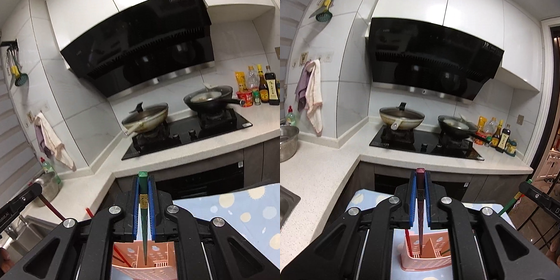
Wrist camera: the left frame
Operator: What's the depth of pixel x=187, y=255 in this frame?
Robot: Around 4.2 cm.
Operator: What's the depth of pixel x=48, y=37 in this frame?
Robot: Around 65.7 cm.
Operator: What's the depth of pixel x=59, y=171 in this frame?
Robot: Around 91.1 cm.
